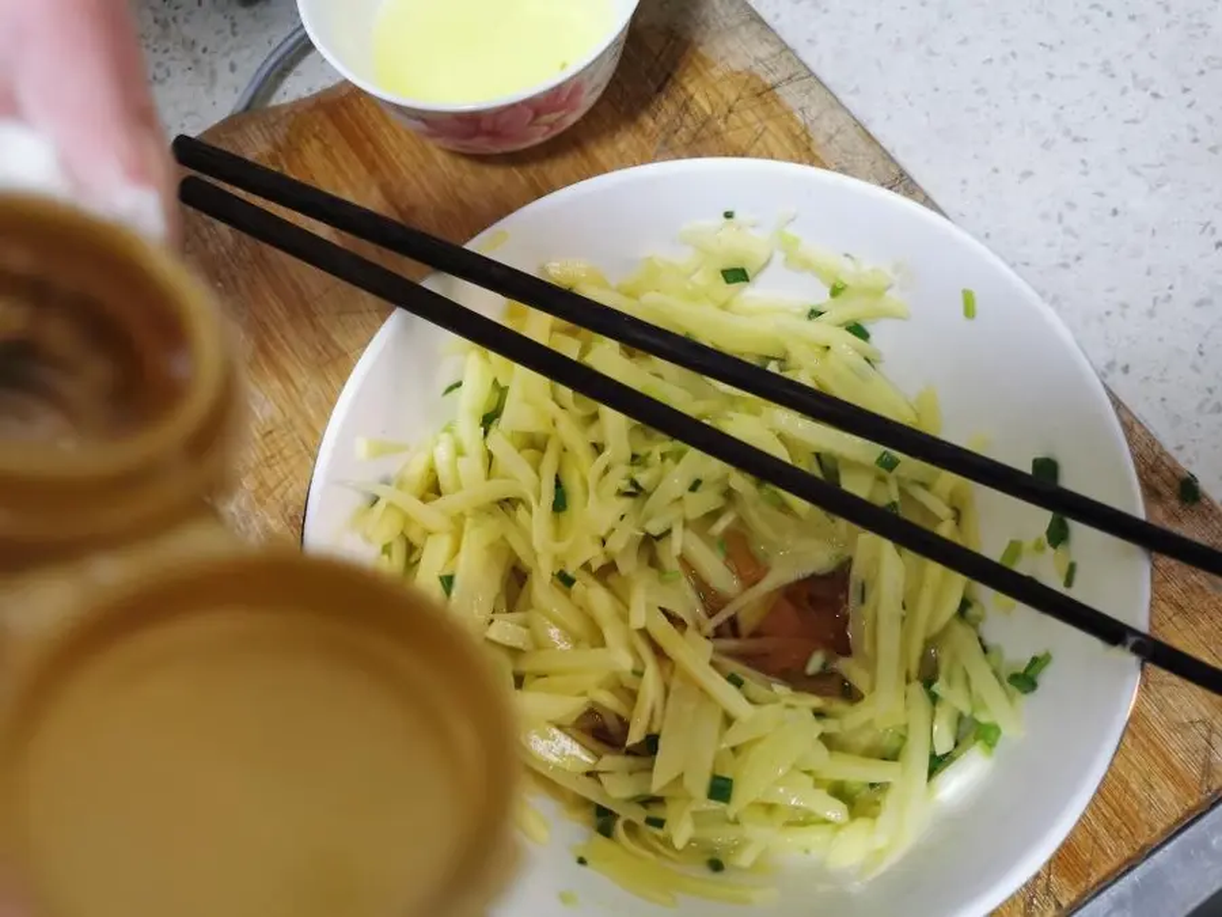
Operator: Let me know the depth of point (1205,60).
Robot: About 0.511m
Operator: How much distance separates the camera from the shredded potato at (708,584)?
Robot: About 0.428m
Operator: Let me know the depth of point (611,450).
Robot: About 0.427m
